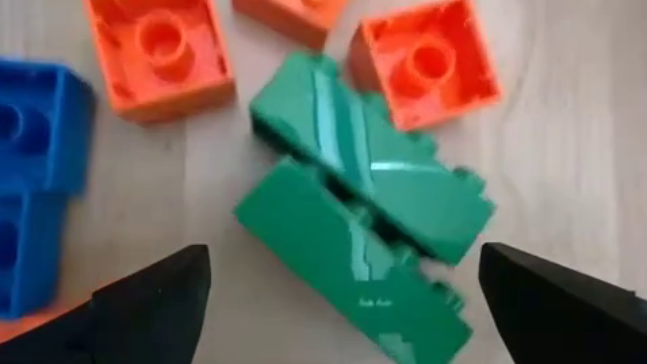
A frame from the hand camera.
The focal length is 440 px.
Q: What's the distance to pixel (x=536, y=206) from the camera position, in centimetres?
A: 14.6 cm
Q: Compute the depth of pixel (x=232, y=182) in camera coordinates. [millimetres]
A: 132 mm
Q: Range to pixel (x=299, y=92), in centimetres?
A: 10.6 cm
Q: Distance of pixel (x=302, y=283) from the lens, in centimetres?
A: 13.3 cm
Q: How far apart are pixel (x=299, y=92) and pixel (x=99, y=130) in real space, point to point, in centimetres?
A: 6.5 cm
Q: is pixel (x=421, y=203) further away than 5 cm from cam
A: Yes
